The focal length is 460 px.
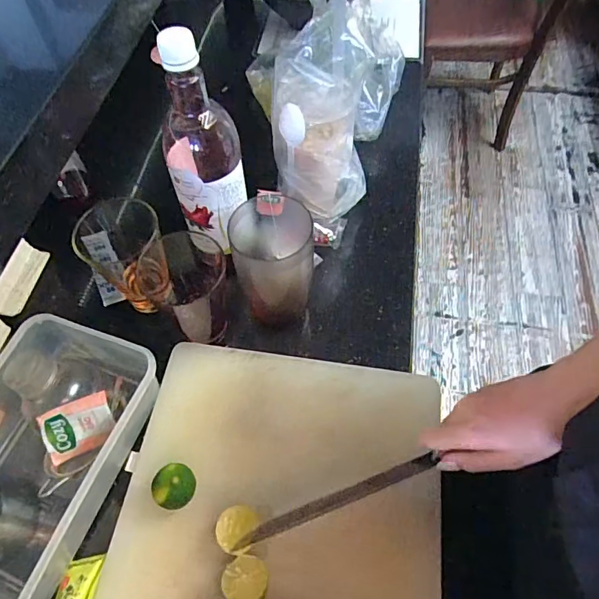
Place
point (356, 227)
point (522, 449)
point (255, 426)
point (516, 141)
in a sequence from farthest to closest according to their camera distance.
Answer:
point (516, 141) > point (356, 227) > point (255, 426) > point (522, 449)

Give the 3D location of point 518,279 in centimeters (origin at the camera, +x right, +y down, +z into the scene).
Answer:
(71.7, -6.8, 157.1)

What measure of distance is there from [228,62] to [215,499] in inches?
39.53

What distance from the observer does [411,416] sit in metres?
0.480

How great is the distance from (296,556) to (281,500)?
48 millimetres

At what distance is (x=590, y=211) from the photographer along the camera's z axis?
5.554 ft

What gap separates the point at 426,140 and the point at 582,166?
57.7 cm

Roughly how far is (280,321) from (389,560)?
0.891ft

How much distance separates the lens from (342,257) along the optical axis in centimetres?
61.3

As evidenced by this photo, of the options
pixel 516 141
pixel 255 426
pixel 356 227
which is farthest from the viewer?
pixel 516 141

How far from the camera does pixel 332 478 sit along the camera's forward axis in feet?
1.507

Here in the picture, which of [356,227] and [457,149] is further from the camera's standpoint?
[457,149]

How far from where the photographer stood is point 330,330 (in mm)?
562

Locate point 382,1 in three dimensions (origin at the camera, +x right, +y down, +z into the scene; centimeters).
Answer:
(16.6, -60.2, 92.9)

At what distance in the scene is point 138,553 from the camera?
418mm

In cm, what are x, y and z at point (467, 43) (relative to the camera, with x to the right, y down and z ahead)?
(55.4, -84.6, 154.6)

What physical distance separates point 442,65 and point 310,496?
1.628 m

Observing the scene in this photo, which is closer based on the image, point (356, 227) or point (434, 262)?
point (356, 227)

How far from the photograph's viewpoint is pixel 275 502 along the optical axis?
446mm

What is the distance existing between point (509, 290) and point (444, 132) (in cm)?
80.7

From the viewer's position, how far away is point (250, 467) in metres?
0.468

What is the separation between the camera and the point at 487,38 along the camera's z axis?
61.20 inches

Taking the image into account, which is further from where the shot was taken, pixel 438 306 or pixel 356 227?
pixel 438 306
